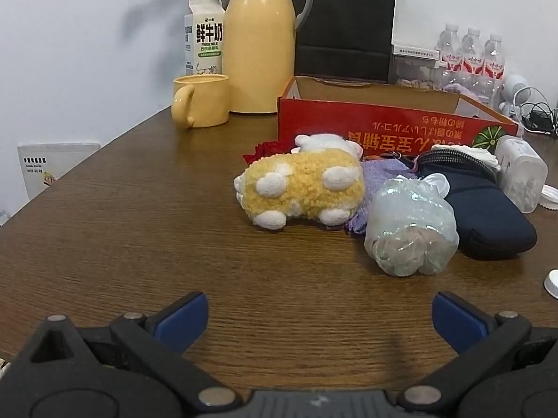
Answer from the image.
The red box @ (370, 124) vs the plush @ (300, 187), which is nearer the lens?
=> plush
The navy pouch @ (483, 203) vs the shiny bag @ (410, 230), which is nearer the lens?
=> shiny bag
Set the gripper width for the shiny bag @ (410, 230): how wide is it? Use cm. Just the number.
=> 6.0
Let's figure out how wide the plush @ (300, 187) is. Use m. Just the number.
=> 0.104
